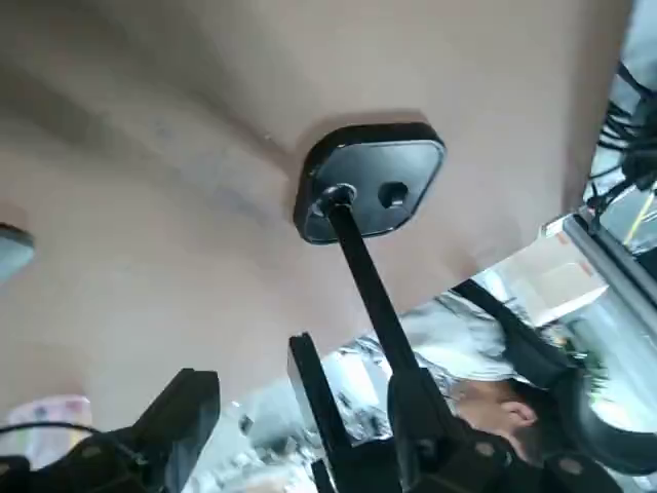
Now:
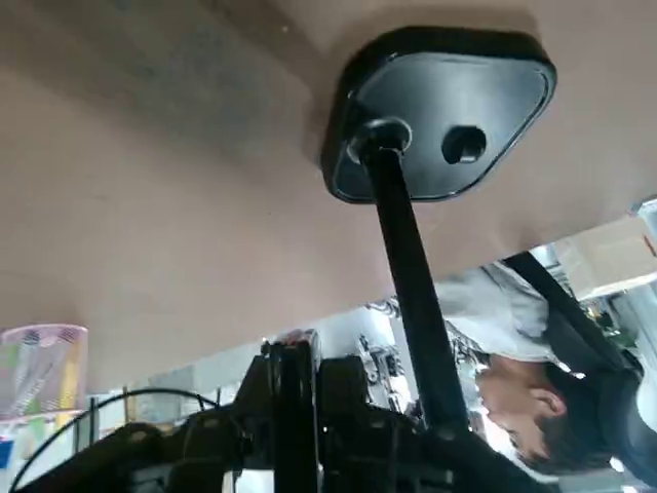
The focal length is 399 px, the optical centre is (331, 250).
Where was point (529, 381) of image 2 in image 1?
[499, 397]
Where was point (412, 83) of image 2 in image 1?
[352, 161]
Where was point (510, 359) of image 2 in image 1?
[479, 381]
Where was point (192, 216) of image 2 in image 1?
[197, 275]
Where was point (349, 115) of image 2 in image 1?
[313, 186]
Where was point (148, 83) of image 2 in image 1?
[177, 180]
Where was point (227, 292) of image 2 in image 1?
[220, 345]
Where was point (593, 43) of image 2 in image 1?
[465, 123]
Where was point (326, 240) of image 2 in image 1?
[303, 286]
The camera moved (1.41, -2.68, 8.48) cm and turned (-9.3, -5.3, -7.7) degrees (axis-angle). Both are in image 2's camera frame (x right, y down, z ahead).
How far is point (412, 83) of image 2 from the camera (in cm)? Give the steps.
Match in image 1: (352, 161)
Lens distortion: small
Corrected for the turn = (352, 161) rotated by (9.3, 5.3, 7.7) degrees = (408, 95)
Shift in y = 95 - 83 = 12 px
Pixels from centre = 95 - 250 = -155 px
Depth = (focal length · move down - pixels from centre · move ahead) / shift = (399 · (-2.68) - (-155) · 8.48) / 12 = (-1069.32 - (-1314.4)) / 12 = 245.08 / 12 = 20.4 cm
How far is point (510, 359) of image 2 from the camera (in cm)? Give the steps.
Match in image 1: (479, 381)
Lens distortion: small
Corrected for the turn = (479, 381) rotated by (9.3, 5.3, 7.7) degrees = (500, 337)
Shift in y = 337 - 359 = -22 px
Pixels from centre = 337 - 250 = 87 px
Depth = (focal length · move down - pixels from centre · move ahead) / shift = (399 · (-2.68) - 87 · 8.48) / (-22) = (-1069.32 - 737.76) / (-22) = -1807.08 / (-22) = 82.1 cm
